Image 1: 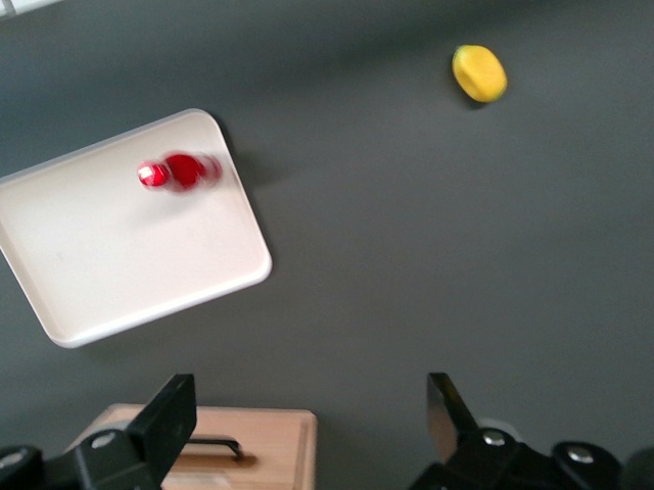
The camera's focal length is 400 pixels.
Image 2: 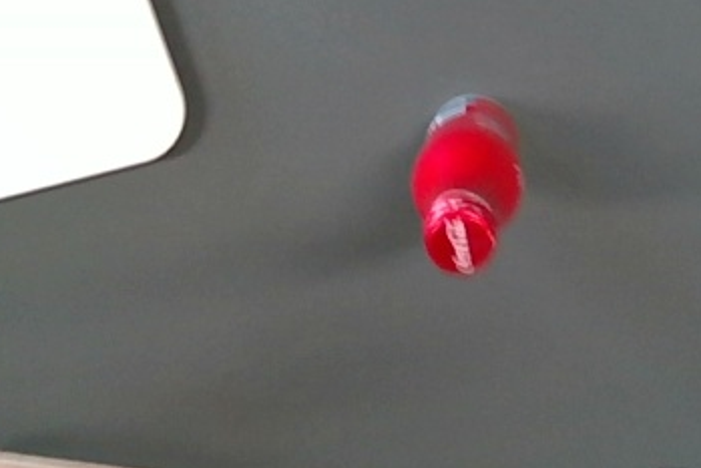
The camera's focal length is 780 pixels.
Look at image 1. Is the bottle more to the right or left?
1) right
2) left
2
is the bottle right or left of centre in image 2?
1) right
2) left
1
